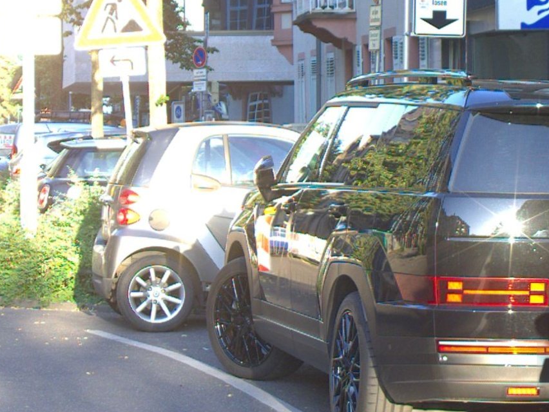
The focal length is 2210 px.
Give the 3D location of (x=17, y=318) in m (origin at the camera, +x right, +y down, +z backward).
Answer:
(-2.03, 0.89, -17.42)

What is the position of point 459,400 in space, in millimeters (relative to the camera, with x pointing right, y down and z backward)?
(780, 816, -9407)

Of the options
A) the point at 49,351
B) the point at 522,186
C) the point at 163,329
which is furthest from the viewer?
the point at 163,329

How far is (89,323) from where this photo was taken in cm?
1706

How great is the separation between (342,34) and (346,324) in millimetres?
34759

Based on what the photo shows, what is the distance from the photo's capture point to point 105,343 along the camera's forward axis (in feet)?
50.4

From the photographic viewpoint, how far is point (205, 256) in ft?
53.3

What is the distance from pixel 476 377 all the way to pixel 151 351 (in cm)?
570

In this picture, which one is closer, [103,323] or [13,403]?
[13,403]

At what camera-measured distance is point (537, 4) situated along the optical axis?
24.8m

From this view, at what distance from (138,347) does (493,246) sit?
6454mm

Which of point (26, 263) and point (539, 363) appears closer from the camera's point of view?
point (539, 363)

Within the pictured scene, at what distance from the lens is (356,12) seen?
42.9m

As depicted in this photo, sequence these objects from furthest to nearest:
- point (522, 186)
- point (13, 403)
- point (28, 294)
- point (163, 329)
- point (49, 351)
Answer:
point (28, 294), point (163, 329), point (49, 351), point (13, 403), point (522, 186)

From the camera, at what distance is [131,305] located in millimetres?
17430

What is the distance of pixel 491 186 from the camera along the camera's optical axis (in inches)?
367

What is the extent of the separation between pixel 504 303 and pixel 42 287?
10187 millimetres

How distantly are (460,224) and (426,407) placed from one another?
0.90 metres

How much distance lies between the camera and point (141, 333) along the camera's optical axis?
16.3 m

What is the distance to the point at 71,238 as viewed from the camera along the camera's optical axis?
19927 mm

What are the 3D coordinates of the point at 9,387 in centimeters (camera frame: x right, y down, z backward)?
(-152, 104, -1262)

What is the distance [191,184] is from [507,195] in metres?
7.13

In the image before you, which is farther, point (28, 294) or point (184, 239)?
point (28, 294)
